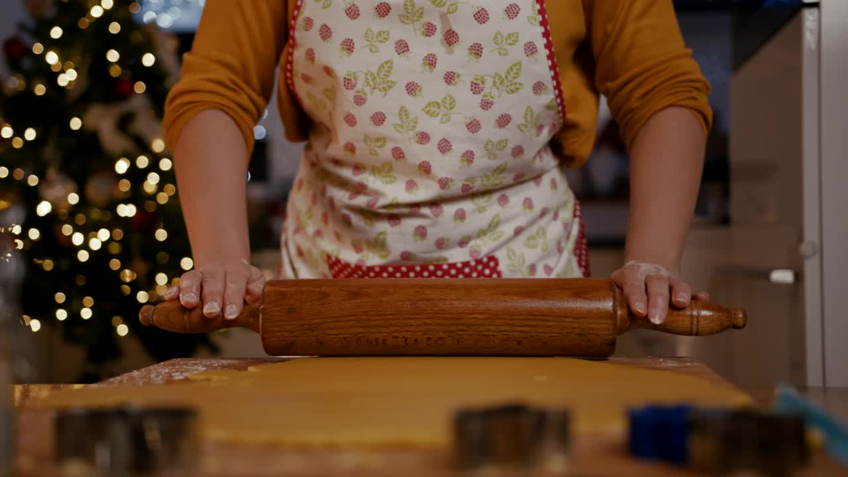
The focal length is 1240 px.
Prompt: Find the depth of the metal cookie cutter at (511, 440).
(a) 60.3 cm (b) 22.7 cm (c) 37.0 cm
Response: (a)

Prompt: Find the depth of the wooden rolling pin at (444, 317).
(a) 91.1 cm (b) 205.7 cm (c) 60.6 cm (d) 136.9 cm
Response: (a)

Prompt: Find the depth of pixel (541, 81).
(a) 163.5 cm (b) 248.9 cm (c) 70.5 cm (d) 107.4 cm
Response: (d)

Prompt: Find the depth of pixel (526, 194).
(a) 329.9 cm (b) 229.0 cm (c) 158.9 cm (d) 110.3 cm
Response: (d)

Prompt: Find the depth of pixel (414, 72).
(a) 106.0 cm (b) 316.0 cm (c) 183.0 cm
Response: (a)

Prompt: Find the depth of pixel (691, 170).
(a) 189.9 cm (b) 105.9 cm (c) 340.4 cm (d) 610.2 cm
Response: (b)

